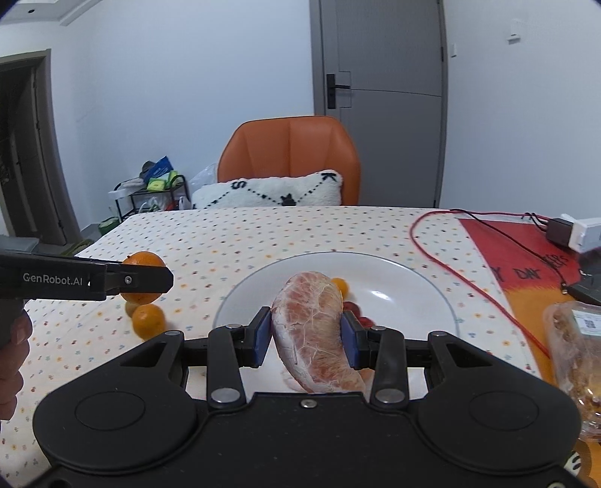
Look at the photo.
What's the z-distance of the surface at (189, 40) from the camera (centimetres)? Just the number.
144.2
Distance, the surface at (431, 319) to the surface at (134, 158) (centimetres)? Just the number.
242.8
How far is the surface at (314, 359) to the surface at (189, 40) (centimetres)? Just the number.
218.4
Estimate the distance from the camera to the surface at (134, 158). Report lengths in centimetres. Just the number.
191.7
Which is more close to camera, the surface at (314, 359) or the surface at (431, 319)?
surface at (314, 359)
